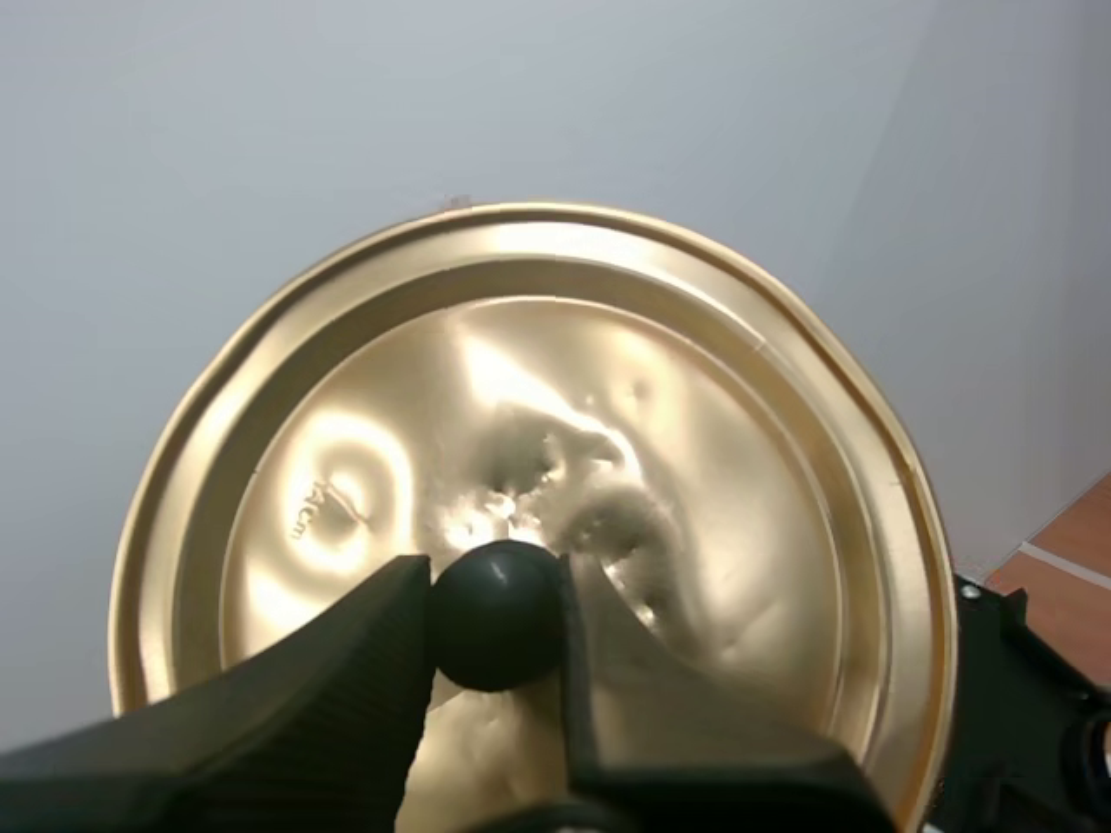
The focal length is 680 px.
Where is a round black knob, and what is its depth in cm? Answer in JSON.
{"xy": [495, 615], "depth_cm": 11.7}
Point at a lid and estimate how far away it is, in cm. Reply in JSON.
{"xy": [577, 380], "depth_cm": 14.5}
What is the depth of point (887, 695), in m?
0.126
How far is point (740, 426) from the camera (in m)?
0.143
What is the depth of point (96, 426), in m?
0.337
